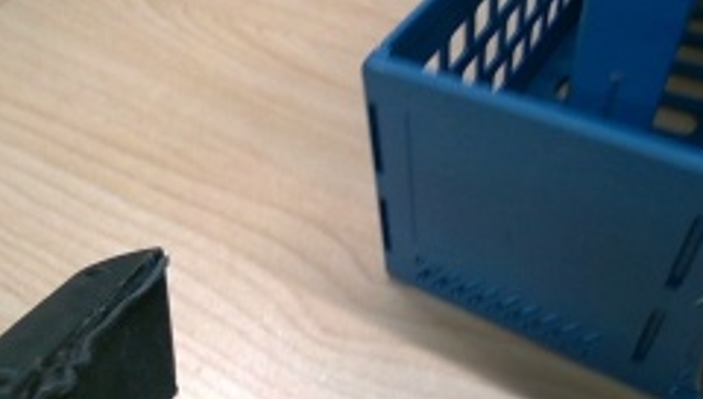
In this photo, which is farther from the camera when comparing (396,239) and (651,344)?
(396,239)

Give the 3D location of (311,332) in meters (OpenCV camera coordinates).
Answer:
(-0.013, 0.045, 0.213)

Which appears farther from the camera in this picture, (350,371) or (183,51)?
(183,51)

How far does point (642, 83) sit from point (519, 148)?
0.248ft

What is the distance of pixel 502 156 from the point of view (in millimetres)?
152

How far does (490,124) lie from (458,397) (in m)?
0.089

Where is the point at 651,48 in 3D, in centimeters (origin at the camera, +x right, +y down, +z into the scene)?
(8.9, -4.5, 18.7)

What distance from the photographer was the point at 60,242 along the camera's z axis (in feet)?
0.833

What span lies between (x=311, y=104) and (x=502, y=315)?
0.142 m

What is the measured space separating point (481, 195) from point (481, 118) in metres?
0.026

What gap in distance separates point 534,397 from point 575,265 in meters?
0.050

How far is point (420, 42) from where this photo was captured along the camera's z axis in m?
0.173

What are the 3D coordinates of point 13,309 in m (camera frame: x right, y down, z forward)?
(-0.123, 0.040, 0.235)

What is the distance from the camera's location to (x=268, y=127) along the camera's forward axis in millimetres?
287

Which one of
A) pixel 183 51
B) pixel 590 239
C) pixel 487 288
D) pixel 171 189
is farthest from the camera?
pixel 183 51

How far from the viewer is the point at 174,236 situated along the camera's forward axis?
0.249 metres

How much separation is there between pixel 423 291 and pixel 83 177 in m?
0.157

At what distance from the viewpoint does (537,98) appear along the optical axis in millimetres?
268

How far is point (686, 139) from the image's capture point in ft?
0.810

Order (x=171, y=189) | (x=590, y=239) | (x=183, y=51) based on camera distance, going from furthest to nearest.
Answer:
(x=183, y=51) → (x=171, y=189) → (x=590, y=239)

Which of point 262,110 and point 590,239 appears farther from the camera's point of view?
point 262,110

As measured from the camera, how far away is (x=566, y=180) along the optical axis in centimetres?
14.5

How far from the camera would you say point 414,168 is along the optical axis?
17.5 cm
